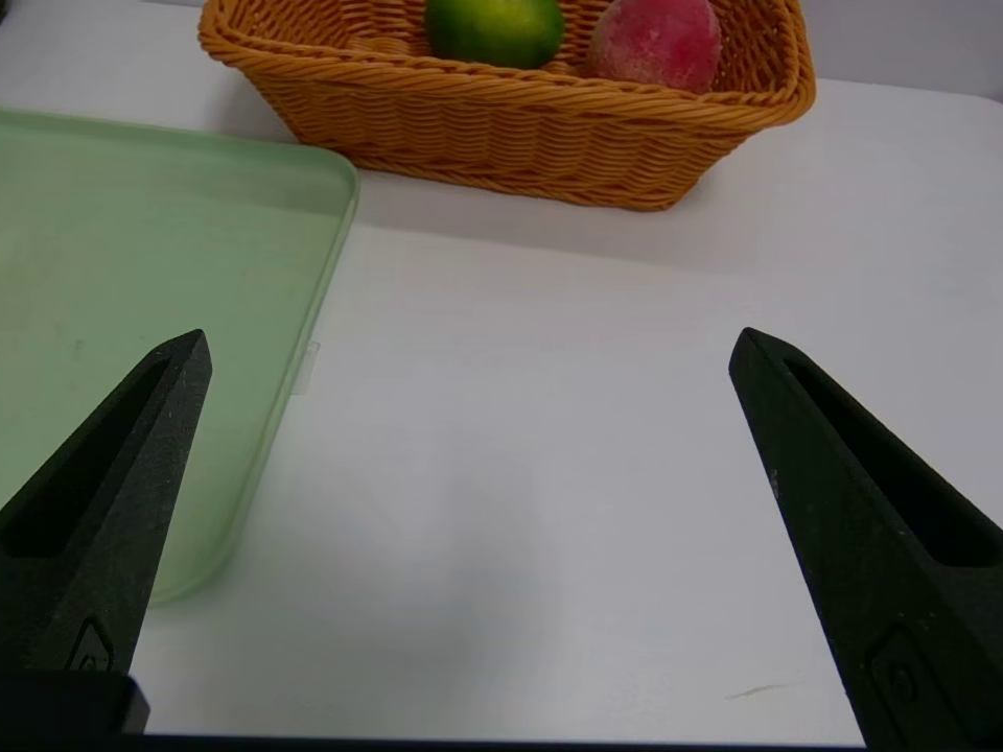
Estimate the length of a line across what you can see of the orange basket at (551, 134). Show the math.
Physical span ≈ 25.7 cm
Edges: (271, 104), (810, 104)
Span in the image = 810 - 271 = 539 px
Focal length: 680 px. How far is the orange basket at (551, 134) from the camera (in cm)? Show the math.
Distance from the camera = focal length · physical span / span in the image = 680 · 25.7 / 539 = 32.4 cm
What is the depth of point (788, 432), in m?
0.099
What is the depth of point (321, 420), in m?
0.300
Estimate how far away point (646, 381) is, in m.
0.313
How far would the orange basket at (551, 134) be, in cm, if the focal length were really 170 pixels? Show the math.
Distance from the camera = focal length · physical span / span in the image = 170 · 25.7 / 539 = 8.1 cm
